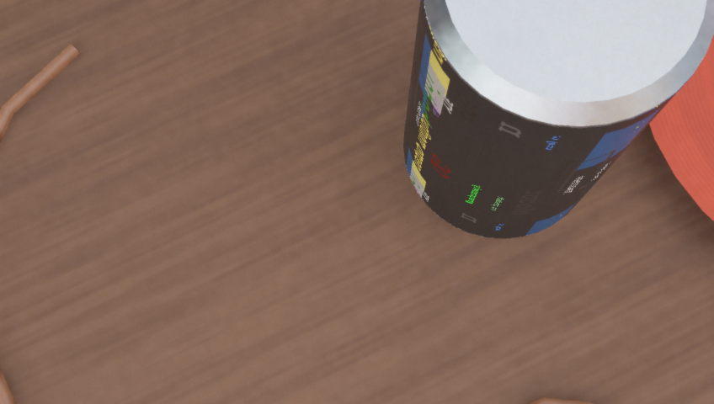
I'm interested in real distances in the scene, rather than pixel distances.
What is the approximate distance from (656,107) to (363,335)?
0.454 feet

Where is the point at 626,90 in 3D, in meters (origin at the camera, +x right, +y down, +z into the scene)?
(0.057, -0.024, 0.192)

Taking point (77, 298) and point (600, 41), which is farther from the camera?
point (77, 298)

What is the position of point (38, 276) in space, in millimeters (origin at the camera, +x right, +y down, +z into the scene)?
(-108, 25, 307)

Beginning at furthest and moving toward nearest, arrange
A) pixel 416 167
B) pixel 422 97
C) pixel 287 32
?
1. pixel 287 32
2. pixel 416 167
3. pixel 422 97

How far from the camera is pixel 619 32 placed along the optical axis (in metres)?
0.20

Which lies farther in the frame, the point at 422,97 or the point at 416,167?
the point at 416,167

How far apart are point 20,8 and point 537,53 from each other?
0.22m

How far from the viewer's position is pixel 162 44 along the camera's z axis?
32.8 cm

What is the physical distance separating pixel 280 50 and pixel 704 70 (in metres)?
0.15

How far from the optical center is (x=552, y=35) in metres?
0.20

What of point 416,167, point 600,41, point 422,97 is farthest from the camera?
point 416,167

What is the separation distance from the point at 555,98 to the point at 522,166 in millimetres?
36

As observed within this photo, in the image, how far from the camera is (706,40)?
19.7cm

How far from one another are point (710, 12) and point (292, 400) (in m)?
0.17

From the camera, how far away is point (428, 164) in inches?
10.66

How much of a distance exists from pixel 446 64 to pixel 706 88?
0.15m

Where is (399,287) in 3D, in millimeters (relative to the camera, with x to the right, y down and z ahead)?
(14, 29, 305)

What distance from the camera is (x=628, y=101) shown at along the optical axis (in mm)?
192

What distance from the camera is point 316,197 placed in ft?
1.03

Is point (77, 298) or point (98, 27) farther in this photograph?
point (98, 27)

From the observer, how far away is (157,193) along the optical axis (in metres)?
0.31

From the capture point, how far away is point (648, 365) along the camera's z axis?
29.7 centimetres
